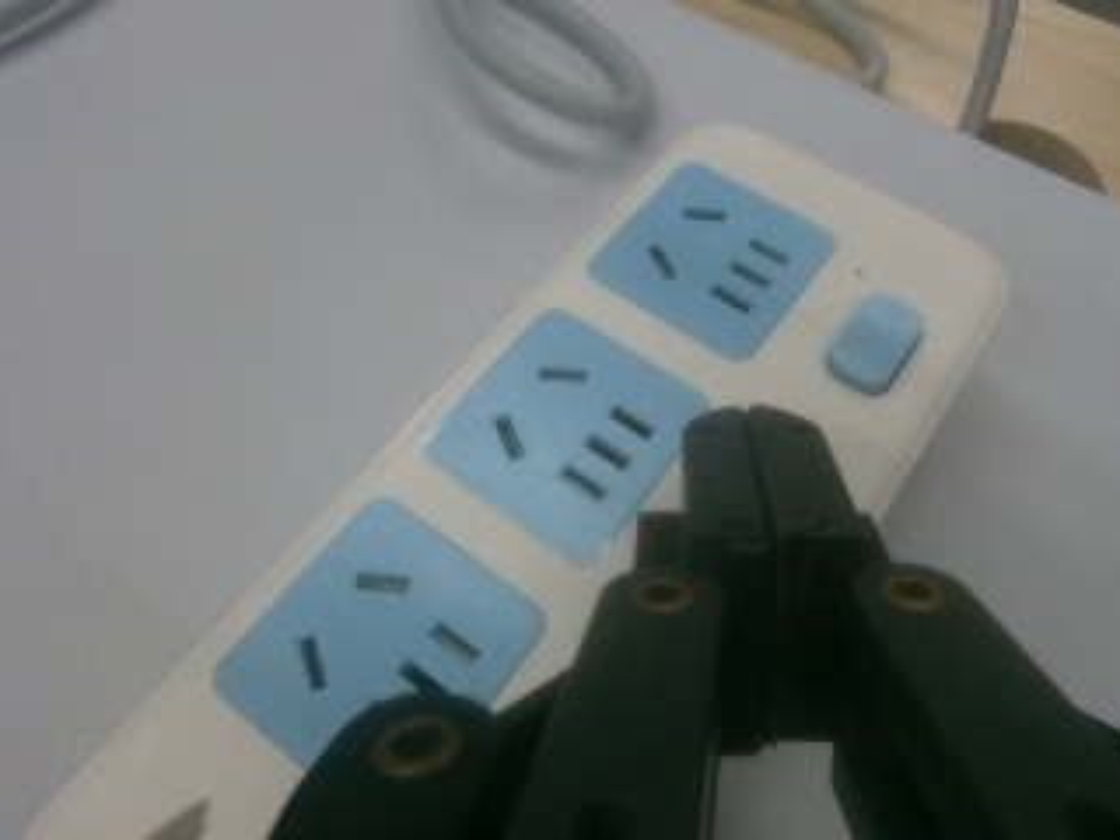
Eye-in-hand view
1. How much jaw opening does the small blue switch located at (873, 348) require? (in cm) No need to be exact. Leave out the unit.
1
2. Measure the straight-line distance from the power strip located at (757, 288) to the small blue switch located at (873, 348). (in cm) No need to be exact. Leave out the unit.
2
